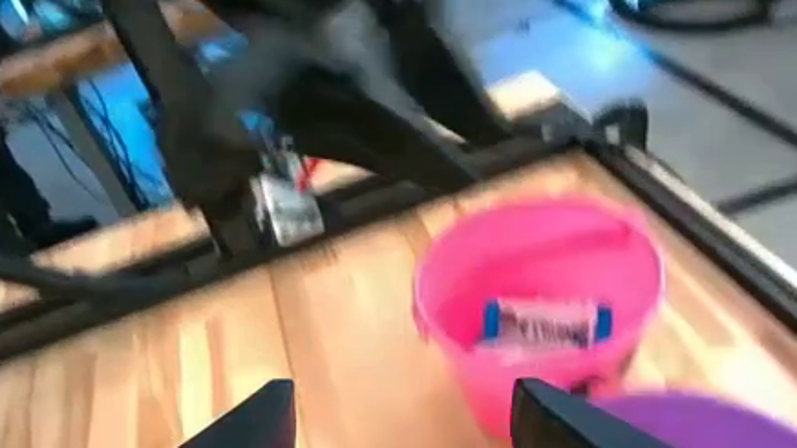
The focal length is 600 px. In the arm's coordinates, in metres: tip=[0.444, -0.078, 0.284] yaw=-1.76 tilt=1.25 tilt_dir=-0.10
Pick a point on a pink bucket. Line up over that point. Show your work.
Pink bucket: at (551, 247)
Where the gripper would land: below the image
Gap right in the image ≈ 0.080 m
Gap up in the image ≈ 0.279 m
Image right, in the arm's axes = (cos(yaw), sin(yaw)) = (cos(-1.76), sin(-1.76)) = (-0.188, -0.982)
Image up, in the arm's axes = (-sin(yaw), cos(yaw)) = (0.982, -0.188)
Move = gap right × image right + gap up × image up = 0.080 × (-0.188, -0.982) + 0.279 × (0.982, -0.188) = (0.259, -0.131) m
Target = tip + move = (0.444, -0.078) + (0.259, -0.131) = (0.703, -0.209) m
Length of the move = √(0.259² + (-0.131)²) = 0.290 m
Lined up already (within 0.02 m)? 0.290 ≥ 0.02, so no
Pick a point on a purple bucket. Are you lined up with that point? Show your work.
Purple bucket: at (721, 432)
Where the gripper would land: below the image
Gap right in the image ≈ 0.117 m
Gap up in the image ≈ 0.104 m
Image right, in the arm's axes = (cos(yaw), sin(yaw)) = (cos(-1.76), sin(-1.76)) = (-0.188, -0.982)
Image up, in the arm's axes = (-sin(yaw), cos(yaw)) = (0.982, -0.188)
Move = gap right × image right + gap up × image up = 0.117 × (-0.188, -0.982) + 0.104 × (0.982, -0.188) = (0.080, -0.134) m
Target = tip + move = (0.444, -0.078) + (0.080, -0.134) = (0.524, -0.212) m
Length of the move = √(0.080² + (-0.134)²) = 0.156 m
Lined up (within 0.02 m)? 0.156 ≥ 0.02, so no
